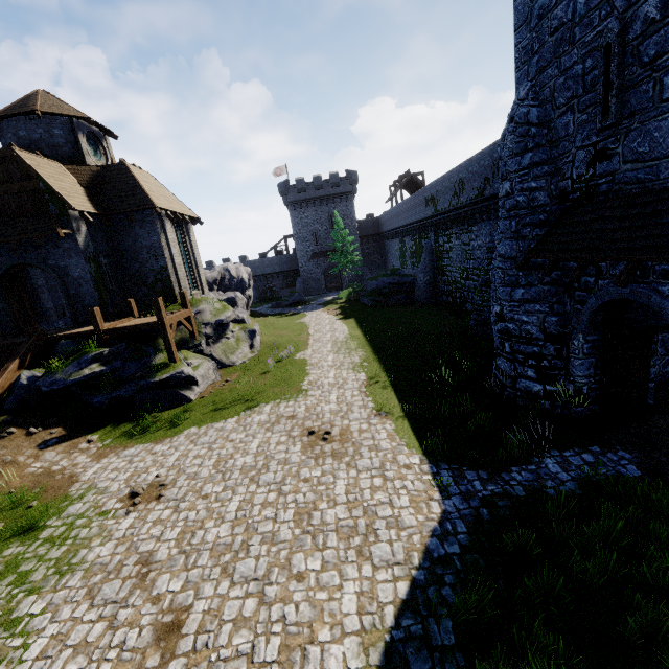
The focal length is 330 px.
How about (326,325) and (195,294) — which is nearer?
(195,294)

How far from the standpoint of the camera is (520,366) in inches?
454

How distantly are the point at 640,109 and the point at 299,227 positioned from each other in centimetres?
4706

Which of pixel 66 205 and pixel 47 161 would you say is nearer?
pixel 66 205

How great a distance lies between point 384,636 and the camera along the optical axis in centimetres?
537

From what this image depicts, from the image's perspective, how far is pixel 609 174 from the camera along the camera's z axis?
8.04 m

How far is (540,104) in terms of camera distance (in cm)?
995

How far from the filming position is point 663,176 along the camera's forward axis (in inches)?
269

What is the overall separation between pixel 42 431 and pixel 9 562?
6471mm

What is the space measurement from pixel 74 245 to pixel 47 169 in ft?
14.0

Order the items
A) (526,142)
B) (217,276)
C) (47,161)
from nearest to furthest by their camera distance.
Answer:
(526,142) < (47,161) < (217,276)

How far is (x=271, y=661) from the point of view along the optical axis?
513cm

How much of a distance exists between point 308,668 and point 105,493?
811cm

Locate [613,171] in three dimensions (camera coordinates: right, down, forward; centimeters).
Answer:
(662, -386, 795)

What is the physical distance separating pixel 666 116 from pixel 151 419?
18.3 meters

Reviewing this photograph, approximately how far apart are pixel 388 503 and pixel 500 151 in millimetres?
11601

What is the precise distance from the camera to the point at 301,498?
27.7ft

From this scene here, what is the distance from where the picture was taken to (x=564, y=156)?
30.7ft

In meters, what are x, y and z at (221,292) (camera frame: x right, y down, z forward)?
(-8.90, -3.32, 26.25)

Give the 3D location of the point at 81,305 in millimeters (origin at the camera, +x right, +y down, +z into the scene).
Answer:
(-13688, -1552, 18062)

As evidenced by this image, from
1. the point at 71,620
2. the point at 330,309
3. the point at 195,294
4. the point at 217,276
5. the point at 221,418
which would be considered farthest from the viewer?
the point at 330,309

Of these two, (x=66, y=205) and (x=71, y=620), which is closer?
(x=71, y=620)

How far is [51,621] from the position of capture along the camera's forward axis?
6.31 meters
